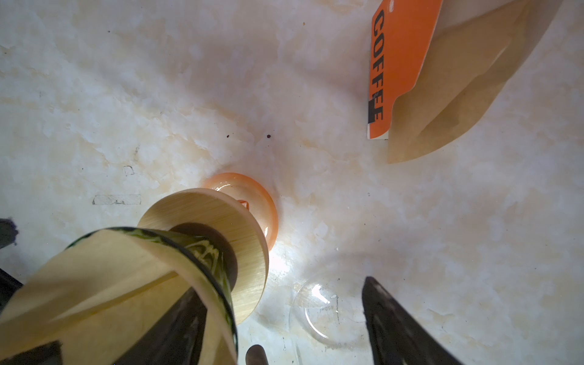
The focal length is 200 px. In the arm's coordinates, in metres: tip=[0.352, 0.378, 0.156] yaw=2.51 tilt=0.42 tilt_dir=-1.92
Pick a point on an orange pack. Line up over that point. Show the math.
Orange pack: at (404, 19)
Going straight down, the gripper lands at: (296, 211)
Error right in the picture ≈ 0.080 m
Error up in the picture ≈ 0.146 m
Picture right, in the arm's axes = (cos(yaw), sin(yaw)) = (cos(2.51), sin(2.51)) = (-0.807, 0.590)
Picture up, in the arm's axes = (-sin(yaw), cos(yaw)) = (-0.590, -0.807)
Move = error right × picture right + error up × picture up = 0.080 × (-0.807, 0.590) + 0.146 × (-0.590, -0.807) = (-0.151, -0.071) m
New position = tip + move = (0.352, 0.378) + (-0.151, -0.071) = (0.201, 0.307) m
Distance to move = √((-0.151)² + (-0.071)²) = 0.167 m
Lined up before the move (within 0.02 m)? 0.167 ≥ 0.02, so no
